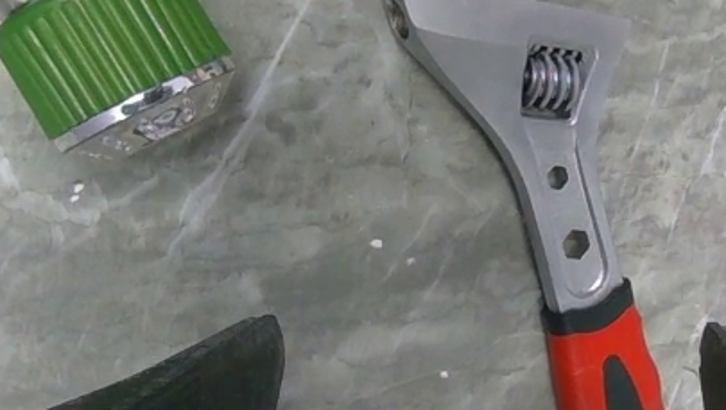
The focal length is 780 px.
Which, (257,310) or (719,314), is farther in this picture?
(719,314)

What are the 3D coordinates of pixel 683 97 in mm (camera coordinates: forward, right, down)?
(232, 101, -34)

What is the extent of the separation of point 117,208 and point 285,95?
0.047 metres

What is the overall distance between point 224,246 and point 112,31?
0.210ft

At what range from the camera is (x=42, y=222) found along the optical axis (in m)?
0.190

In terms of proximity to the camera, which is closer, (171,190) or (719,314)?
(171,190)

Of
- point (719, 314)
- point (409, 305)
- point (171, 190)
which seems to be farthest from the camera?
point (719, 314)

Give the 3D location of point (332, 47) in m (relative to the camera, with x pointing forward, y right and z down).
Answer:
(0.201, -0.007, -0.039)

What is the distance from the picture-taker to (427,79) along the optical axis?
0.686ft

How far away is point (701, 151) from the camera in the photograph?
0.237 meters

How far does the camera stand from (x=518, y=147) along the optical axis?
8.17 inches

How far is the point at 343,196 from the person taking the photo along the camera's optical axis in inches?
8.16

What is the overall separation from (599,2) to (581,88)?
0.031 metres

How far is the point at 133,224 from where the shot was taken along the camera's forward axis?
19.5cm

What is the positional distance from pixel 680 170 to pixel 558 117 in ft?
0.183

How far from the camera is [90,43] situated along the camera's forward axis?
0.503 feet

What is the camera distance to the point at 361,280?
21.2cm

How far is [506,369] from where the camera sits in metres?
0.228

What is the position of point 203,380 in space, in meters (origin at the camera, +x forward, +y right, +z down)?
(0.116, -0.022, 0.025)

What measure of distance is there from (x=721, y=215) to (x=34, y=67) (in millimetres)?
200

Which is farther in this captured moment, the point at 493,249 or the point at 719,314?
the point at 719,314

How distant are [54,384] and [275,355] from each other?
0.070 metres

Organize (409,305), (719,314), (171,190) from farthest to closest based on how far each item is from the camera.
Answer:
(719,314) > (409,305) > (171,190)
